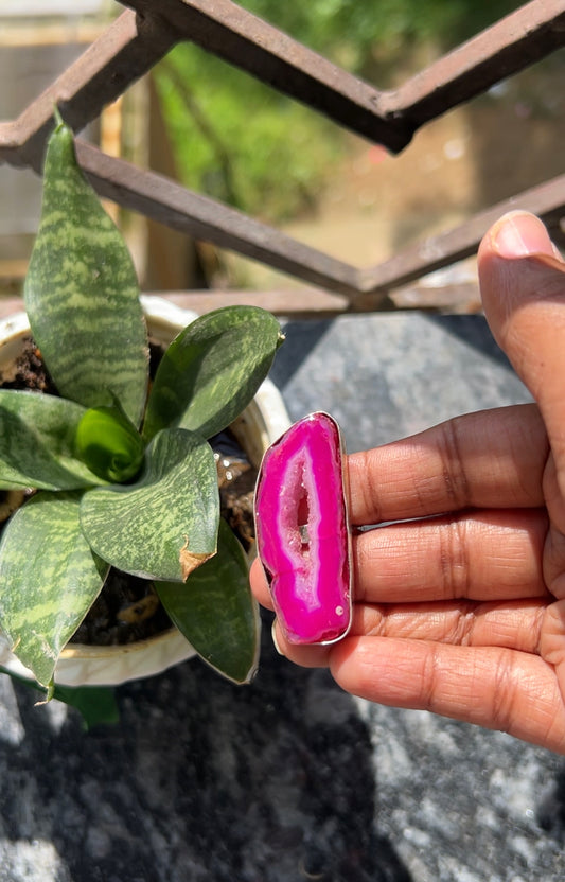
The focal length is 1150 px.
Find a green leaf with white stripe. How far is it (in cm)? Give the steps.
Pixel: (84, 292)
Endpoints: (56, 126), (137, 425)
Span in pixels = sqrt((137 - 56)**2 + (425 - 126)**2) = 310 px
Physical span ~ 7.2 cm
Depth = focal length * physical span / span in pixels = 1150 * 7.2 / 310 = 26.7 cm
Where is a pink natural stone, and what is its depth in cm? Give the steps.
Pixel: (306, 530)
Endpoints: (300, 420), (311, 642)
Span in pixels = sqrt((311 - 300)**2 + (642 - 420)**2) = 222 px
Physical span ~ 5.2 cm
Depth = focal length * physical span / span in pixels = 1150 * 5.2 / 222 = 26.9 cm
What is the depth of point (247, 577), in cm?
26.8
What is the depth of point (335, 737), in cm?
31.9
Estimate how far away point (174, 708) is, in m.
0.318
